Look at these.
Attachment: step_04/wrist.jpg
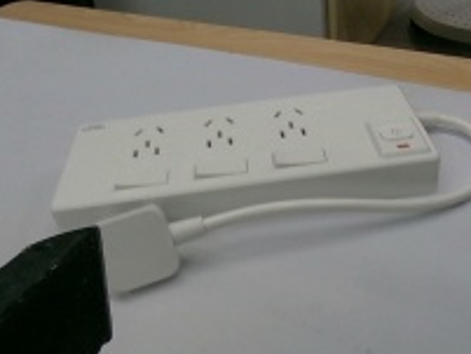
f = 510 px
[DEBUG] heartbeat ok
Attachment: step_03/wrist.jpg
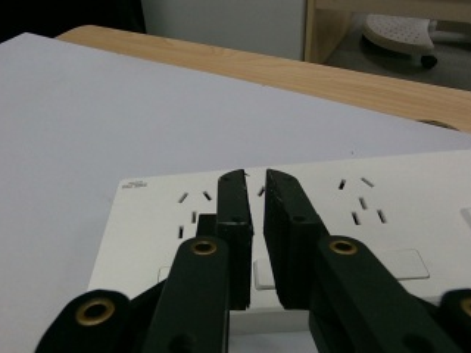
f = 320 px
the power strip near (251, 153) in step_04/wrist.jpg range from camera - 29.4 centimeters
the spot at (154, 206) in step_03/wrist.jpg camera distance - 17.6 centimeters
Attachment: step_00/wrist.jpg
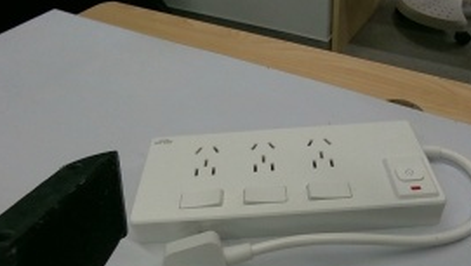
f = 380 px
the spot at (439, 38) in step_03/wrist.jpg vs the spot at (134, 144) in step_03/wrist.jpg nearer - the spot at (134, 144) in step_03/wrist.jpg
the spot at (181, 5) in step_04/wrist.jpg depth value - 175.6 centimeters
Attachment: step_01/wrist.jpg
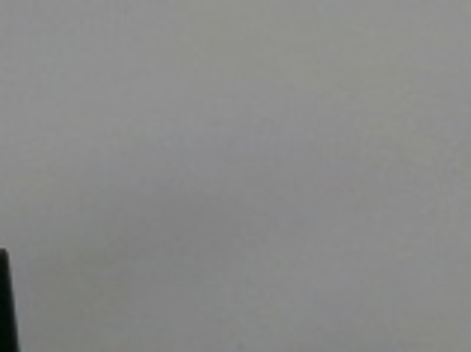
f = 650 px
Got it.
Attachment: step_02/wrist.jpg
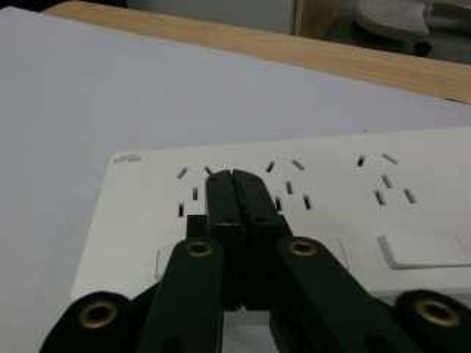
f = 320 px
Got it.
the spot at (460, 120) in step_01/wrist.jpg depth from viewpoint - 23.6 centimeters
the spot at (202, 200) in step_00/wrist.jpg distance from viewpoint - 26.2 centimeters
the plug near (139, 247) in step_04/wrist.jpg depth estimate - 24.8 centimeters
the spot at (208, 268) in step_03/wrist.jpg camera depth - 6.4 centimeters
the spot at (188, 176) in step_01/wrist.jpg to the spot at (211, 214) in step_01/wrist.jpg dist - 1.7 centimeters
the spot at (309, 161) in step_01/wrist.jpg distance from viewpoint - 21.1 centimeters
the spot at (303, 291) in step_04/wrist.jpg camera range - 24.0 centimeters
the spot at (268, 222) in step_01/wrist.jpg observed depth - 19.0 centimeters
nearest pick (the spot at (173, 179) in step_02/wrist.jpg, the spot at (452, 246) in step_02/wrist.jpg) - the spot at (452, 246) in step_02/wrist.jpg
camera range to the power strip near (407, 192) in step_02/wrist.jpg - 15.0 centimeters
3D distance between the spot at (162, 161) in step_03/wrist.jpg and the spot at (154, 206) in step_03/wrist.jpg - 7.0 centimeters
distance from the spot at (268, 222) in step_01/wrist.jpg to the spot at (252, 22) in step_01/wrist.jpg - 10.8 centimeters
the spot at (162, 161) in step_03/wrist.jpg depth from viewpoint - 24.0 centimeters
